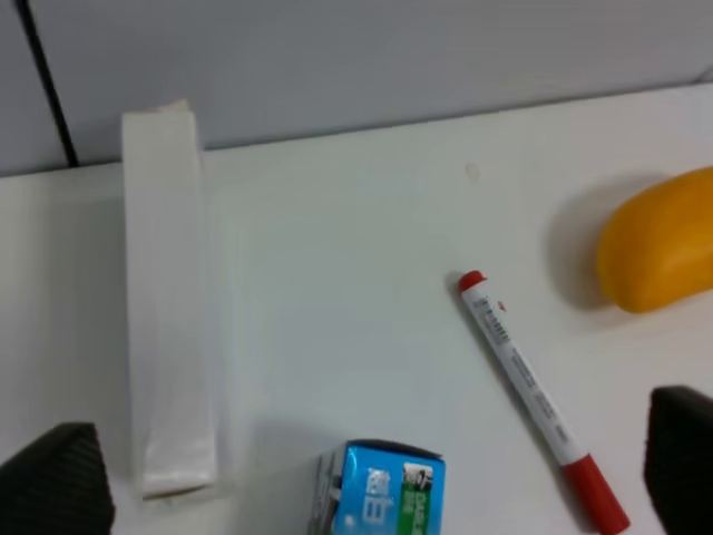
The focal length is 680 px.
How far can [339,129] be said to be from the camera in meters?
0.36

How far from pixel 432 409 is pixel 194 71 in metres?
0.19

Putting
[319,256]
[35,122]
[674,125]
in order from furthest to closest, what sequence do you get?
[674,125] → [319,256] → [35,122]

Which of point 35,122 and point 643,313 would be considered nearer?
point 35,122

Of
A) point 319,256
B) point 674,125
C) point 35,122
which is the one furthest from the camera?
point 674,125

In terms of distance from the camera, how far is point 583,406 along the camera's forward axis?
0.34 m

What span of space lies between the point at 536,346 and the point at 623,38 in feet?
0.55

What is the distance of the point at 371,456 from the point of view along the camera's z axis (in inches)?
9.95

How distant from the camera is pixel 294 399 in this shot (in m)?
0.31

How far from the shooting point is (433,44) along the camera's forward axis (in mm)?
318

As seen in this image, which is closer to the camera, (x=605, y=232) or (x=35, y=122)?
(x=35, y=122)

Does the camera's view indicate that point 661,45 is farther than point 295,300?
Yes

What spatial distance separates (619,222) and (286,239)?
0.574 ft

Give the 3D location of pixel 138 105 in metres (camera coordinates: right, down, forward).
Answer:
(-0.096, -0.071, 0.305)

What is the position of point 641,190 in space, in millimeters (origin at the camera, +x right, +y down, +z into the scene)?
(165, -42, 395)

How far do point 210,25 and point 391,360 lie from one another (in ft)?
0.55

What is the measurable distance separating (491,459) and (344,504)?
0.325 feet

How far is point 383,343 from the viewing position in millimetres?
327

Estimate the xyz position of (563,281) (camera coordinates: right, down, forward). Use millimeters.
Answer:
(111, 10, 361)

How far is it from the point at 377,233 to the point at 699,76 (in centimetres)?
24.5

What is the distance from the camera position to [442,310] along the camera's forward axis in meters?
0.34

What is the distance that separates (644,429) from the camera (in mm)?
341

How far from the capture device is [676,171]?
406mm
